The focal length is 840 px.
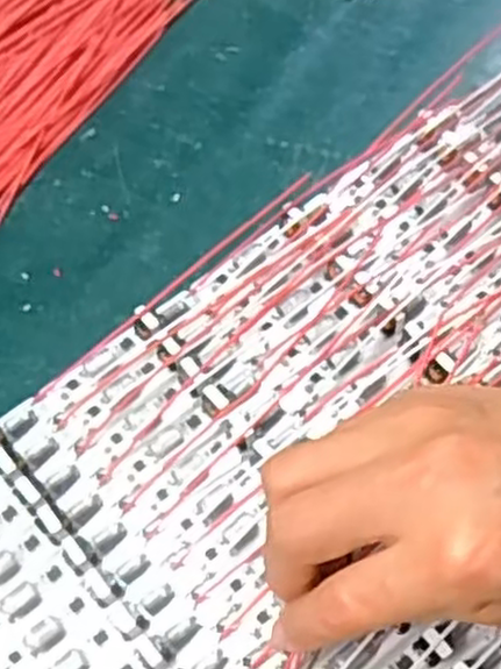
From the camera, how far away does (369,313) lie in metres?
0.33

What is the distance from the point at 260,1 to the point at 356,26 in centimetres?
4.8

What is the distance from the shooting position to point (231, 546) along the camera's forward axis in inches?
11.67

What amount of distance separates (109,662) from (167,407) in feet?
0.32

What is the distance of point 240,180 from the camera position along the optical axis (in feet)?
1.27

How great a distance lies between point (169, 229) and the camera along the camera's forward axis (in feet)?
1.23

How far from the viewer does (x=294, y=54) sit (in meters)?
0.42

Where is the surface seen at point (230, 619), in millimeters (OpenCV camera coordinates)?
(-7, 101, 287)

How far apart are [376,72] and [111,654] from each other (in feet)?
0.94

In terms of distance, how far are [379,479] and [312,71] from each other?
0.25 meters

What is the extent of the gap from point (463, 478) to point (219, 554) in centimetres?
11.5

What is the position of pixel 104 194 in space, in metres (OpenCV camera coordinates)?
(-0.063, -0.059, 0.382)

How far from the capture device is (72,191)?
0.39m

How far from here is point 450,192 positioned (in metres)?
0.37

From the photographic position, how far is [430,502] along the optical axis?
214 millimetres

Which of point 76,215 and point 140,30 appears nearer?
point 76,215

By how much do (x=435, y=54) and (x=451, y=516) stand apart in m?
0.28

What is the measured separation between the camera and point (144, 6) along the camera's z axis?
42.5 centimetres

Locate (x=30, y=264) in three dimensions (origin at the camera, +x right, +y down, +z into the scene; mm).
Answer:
(-92, -27, 364)
